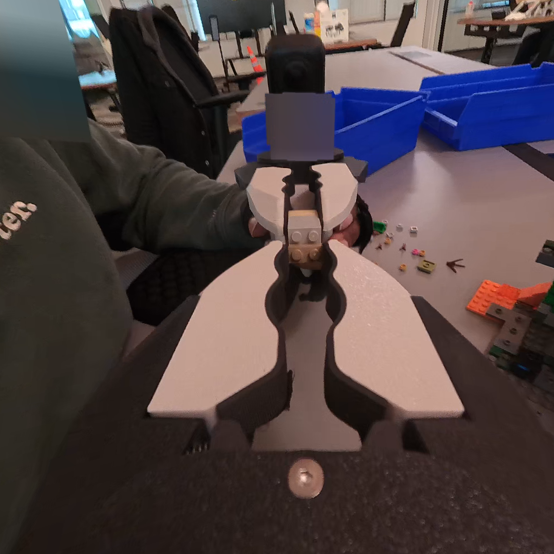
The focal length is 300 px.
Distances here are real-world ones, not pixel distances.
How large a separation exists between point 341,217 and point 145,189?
30.6 centimetres

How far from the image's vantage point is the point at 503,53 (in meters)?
4.264

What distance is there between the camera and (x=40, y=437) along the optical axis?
8.40 inches

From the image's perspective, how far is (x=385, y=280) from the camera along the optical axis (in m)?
0.098

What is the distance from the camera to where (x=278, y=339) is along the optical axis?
81 millimetres

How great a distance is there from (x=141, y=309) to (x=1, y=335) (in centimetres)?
12.3

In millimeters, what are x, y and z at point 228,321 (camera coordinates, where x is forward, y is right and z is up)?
(88, -13, -12)

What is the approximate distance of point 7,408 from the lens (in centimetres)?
20.0

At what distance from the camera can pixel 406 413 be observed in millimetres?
62

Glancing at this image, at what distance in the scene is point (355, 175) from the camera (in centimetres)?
19.7

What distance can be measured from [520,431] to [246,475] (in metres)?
0.053

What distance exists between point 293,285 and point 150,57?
1232mm

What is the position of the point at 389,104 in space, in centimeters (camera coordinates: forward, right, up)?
(58.7, 23.3, 35.5)

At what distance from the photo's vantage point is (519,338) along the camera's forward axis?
0.233 meters

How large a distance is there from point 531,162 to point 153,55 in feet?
4.130

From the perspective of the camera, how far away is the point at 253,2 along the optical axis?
4575mm

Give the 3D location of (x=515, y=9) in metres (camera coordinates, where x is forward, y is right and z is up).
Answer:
(2.323, 2.056, 2.304)
